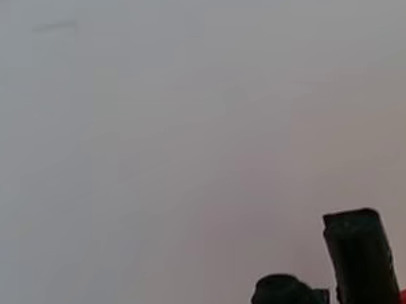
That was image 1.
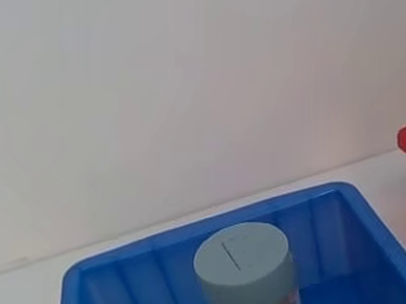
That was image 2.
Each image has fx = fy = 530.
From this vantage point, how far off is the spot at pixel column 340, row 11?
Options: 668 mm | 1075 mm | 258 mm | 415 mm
415 mm
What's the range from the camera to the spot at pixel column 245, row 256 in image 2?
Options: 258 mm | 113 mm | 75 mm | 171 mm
258 mm
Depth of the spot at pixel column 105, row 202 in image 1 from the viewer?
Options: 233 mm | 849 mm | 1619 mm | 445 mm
445 mm
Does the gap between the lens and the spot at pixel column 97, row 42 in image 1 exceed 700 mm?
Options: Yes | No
No
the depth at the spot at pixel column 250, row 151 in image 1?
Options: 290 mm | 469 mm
469 mm
